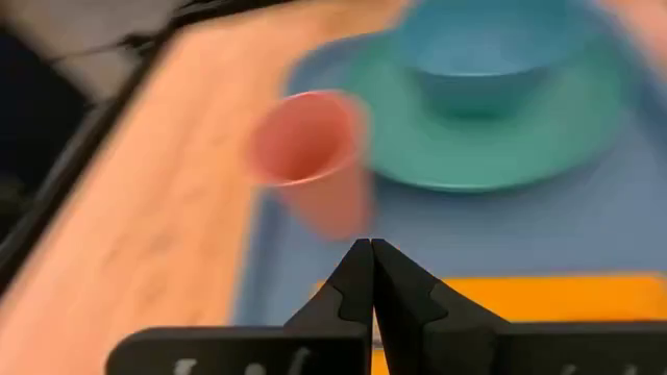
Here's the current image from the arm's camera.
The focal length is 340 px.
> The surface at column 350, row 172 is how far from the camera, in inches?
It's 8.8 inches away.
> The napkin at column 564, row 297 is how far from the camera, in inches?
The camera is 8.3 inches from the napkin at column 564, row 297.
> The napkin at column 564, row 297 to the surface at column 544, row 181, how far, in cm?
Best guess: 9.3 centimeters.
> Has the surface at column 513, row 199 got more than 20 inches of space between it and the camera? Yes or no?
no
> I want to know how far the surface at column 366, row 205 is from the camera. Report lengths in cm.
That's 27.6 centimeters.
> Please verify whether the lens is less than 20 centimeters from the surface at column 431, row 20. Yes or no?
no
